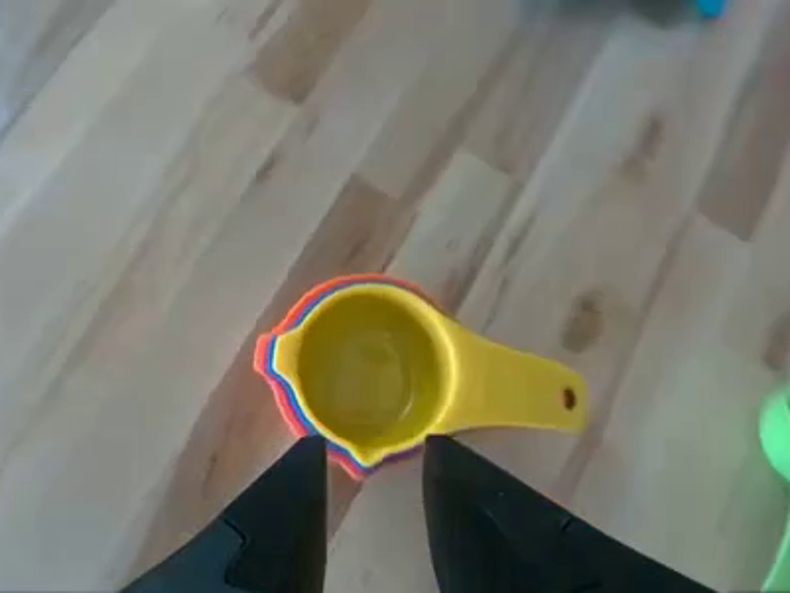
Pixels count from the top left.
### I need the approach-axis distance from the fingertips to the yellow measuring cup at (383, 377). Use centimeters. Round it.
18

### Which way should I jog the tool to line it up with the yellow measuring cup at (383, 377), left or right?
right

